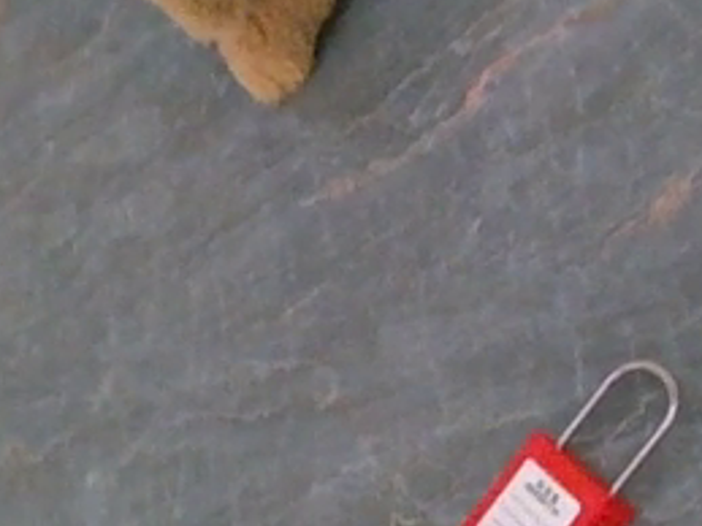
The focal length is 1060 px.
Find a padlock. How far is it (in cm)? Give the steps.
Position in the image: (548, 519)
Edges: (530, 437), (631, 519)
Span in pixels = √((631 - 530)² + (519 - 437)²) = 130 px
Physical span ≈ 4.1 cm
Depth = focal length · physical span / span in pixels = 1060 · 4.1 / 130 = 33.4 cm
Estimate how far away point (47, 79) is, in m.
0.678
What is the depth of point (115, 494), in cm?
49.6
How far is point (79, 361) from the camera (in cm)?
54.9
